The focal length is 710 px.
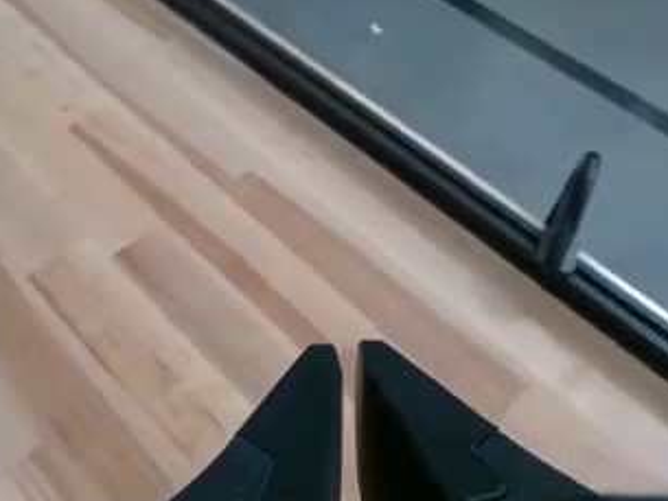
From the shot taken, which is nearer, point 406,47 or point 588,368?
point 588,368

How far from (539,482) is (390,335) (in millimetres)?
357

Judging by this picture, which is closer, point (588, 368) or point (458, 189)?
point (588, 368)

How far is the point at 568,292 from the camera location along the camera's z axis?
44.1cm

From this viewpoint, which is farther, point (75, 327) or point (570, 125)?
point (570, 125)

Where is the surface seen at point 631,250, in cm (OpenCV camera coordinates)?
(63.9, 0.0, 159.8)

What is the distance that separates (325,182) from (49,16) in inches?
10.92

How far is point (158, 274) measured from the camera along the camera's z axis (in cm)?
42.8

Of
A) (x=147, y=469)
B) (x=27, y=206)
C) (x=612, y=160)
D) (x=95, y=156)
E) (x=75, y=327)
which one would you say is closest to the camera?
(x=147, y=469)

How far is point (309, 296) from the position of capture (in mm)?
430

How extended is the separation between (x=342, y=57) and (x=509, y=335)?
157.3cm

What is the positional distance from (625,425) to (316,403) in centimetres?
36.7

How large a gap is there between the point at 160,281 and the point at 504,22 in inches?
72.84

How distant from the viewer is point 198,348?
1.315 feet

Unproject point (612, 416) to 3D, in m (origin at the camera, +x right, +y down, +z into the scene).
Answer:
(0.151, 0.092, 0.405)

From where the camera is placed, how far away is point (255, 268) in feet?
1.435

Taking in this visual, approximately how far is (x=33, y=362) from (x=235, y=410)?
0.116m

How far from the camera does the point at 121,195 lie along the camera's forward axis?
460mm

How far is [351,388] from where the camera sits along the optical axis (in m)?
0.377

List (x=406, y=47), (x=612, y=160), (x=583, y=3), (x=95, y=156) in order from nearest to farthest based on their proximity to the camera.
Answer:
(x=95, y=156) < (x=612, y=160) < (x=406, y=47) < (x=583, y=3)

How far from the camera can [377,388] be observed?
8.8 cm

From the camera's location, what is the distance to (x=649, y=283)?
1548 mm

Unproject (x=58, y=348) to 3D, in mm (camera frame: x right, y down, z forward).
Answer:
(-156, 56, 391)
